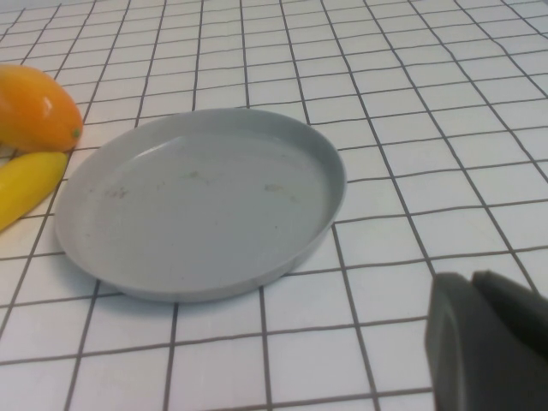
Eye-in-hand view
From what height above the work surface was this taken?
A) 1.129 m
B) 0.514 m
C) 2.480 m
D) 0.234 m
D

